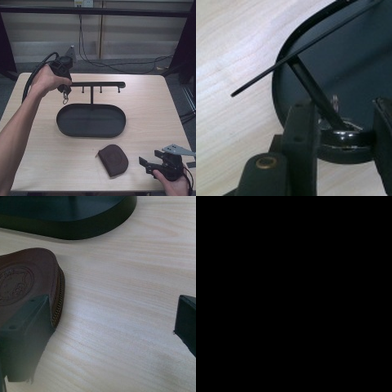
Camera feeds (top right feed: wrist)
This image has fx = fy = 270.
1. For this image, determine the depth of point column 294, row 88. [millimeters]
about 281 millimeters
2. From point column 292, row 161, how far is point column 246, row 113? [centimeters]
about 22 centimeters
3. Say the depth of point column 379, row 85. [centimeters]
about 27 centimeters
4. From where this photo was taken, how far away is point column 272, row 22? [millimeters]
about 275 millimeters
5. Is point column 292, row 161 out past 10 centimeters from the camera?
nope
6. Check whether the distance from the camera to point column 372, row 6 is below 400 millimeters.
yep
